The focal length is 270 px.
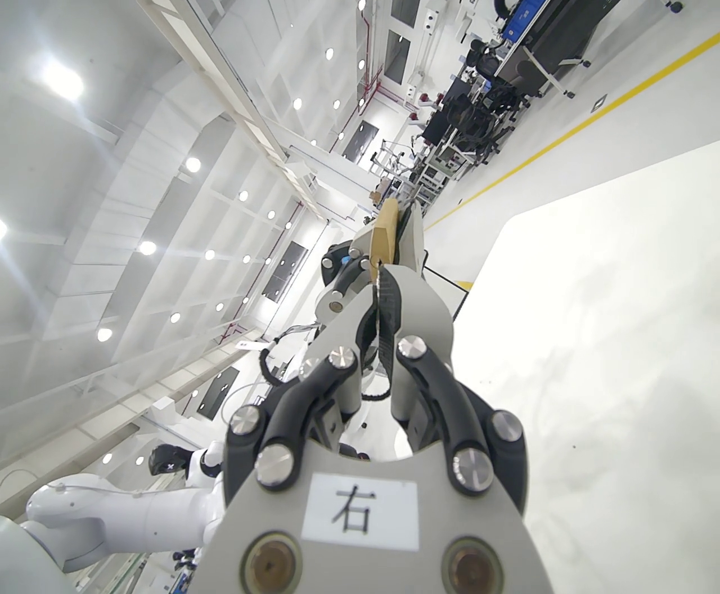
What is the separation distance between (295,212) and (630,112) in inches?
248.08

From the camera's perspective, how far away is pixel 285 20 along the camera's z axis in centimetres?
368.0

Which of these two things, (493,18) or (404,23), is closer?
(493,18)

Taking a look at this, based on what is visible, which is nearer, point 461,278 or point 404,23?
point 461,278

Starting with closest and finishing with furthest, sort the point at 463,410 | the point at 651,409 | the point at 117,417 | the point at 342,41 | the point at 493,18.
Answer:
the point at 463,410 → the point at 651,409 → the point at 493,18 → the point at 117,417 → the point at 342,41

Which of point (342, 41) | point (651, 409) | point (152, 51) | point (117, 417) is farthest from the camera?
point (342, 41)

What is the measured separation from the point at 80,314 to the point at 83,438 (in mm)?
1965

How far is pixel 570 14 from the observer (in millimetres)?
2007

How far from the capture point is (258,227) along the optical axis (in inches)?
243.62

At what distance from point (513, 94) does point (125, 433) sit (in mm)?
8158

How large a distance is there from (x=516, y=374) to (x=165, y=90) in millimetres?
4323

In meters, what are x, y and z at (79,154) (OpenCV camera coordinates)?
(-2.922, -1.289, 2.479)

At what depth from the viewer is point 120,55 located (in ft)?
7.816

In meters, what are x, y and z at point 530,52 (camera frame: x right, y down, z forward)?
(1.584, -2.206, 2.459)

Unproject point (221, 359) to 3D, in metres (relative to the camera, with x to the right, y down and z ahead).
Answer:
(-3.263, 1.773, 6.021)

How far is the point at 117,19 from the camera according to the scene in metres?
2.191

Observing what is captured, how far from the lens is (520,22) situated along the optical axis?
7.080ft

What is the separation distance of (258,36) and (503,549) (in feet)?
16.528

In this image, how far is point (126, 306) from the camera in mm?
3954

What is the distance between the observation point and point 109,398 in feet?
13.771

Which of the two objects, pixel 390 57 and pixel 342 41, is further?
pixel 390 57

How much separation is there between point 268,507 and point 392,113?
25.749 ft

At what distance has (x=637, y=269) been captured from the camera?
0.906 feet
